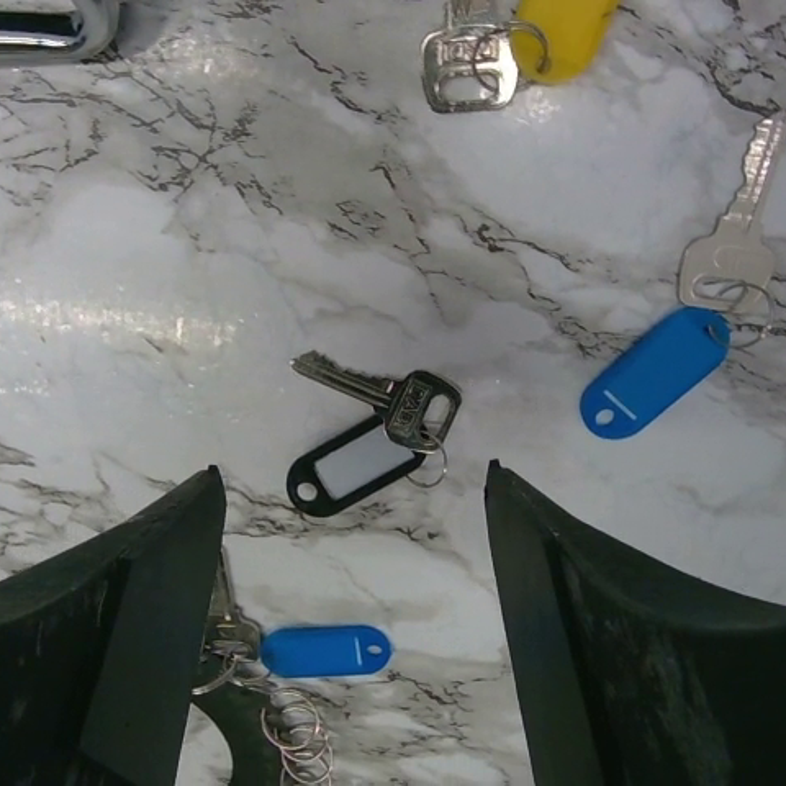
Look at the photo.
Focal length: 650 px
Best lateral move for the gripper to clear the blue tag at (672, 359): left.
To avoid the yellow-tagged key at (573, 25), the gripper should sidestep left.
Seen from the camera, the offset of the silver key at (402, 402) from the blue tag at (672, 359) is 8 cm left, 1 cm down and 1 cm forward.
The blue tag is the target; the vertical direction the yellow-tagged key at (573, 25) needs to travel in the image is down.
